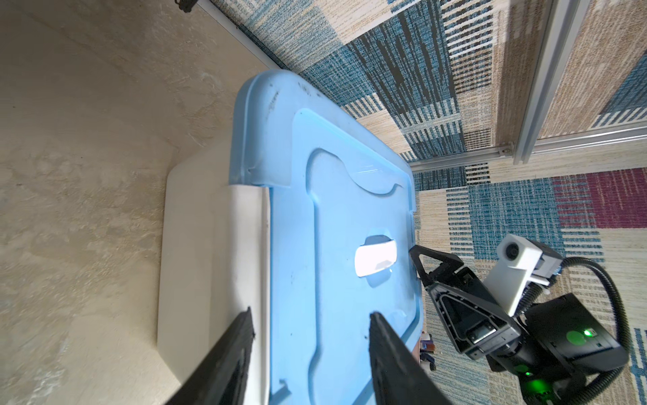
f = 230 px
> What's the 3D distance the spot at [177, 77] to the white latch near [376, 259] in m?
0.289m
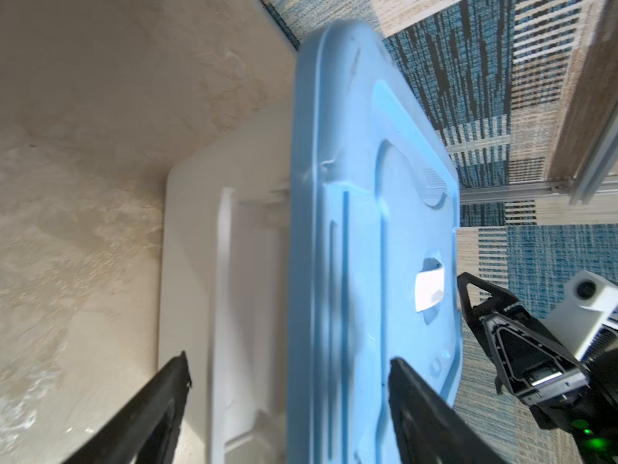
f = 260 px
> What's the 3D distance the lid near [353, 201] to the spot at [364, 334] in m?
0.054m
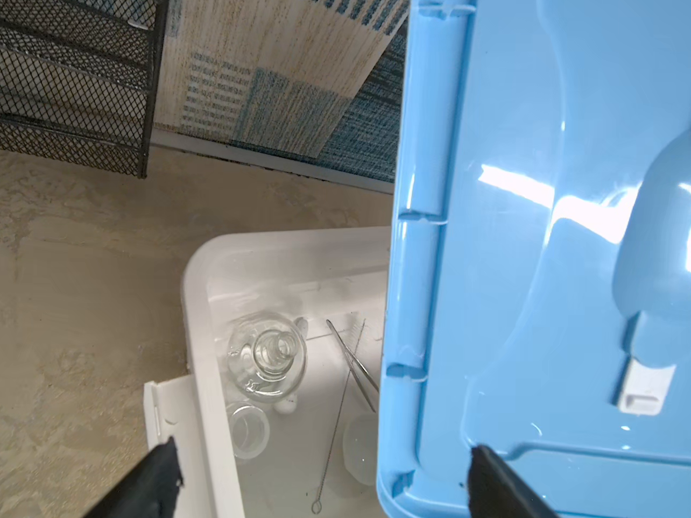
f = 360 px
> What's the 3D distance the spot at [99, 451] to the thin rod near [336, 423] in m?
0.220m
